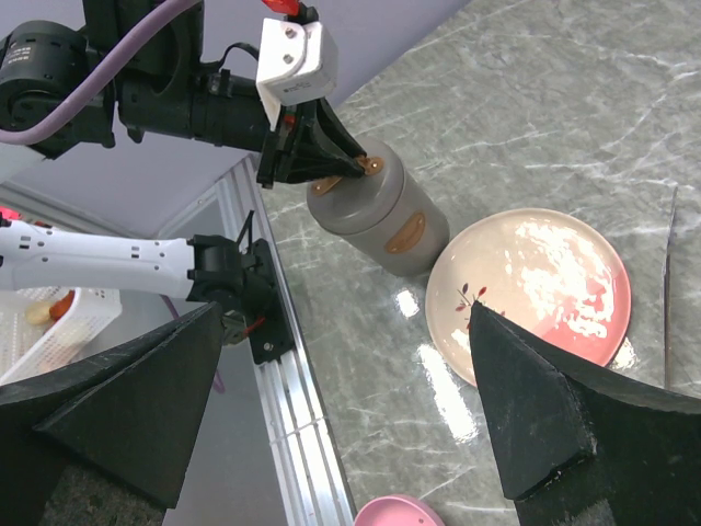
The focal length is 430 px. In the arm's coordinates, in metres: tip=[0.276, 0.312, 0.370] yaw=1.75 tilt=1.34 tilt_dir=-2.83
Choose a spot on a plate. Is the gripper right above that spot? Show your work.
Plate: at (537, 265)
Where the gripper would land: (531, 408)
Error right in the image ≈ 0.030 m
Error up in the image ≈ 0.146 m
Image right, in the arm's axes = (cos(yaw), sin(yaw)) = (cos(1.75), sin(1.75)) = (-0.178, 0.984)
Image up, in the arm's axes = (-sin(yaw), cos(yaw)) = (-0.984, -0.178)
Move = error right × image right + error up × image up = 0.030 × (-0.178, 0.984) + 0.146 × (-0.984, -0.178) = (-0.149, 0.004) m
Target = tip + move = (0.276, 0.312) + (-0.149, 0.004) = (0.127, 0.316) m
Length of the move = √((-0.149)² + 0.004²) = 0.149 m
Lined up (within 0.02 m)? 0.149 ≥ 0.02, so no
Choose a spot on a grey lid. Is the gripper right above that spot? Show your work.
Grey lid: at (356, 203)
Where the gripper would land: (531, 408)
Error right in the image ≈ -0.107 m
Error up in the image ≈ 0.183 m
Image right, in the arm's axes = (cos(yaw), sin(yaw)) = (cos(1.75), sin(1.75)) = (-0.178, 0.984)
Image up, in the arm's axes = (-sin(yaw), cos(yaw)) = (-0.984, -0.178)
Move = error right × image right + error up × image up = -0.107 × (-0.178, 0.984) + 0.183 × (-0.984, -0.178) = (-0.161, -0.138) m
Target = tip + move = (0.276, 0.312) + (-0.161, -0.138) = (0.115, 0.174) m
Length of the move = √((-0.161)² + (-0.138)²) = 0.212 m
Lined up (within 0.02 m)? 0.212 ≥ 0.02, so no
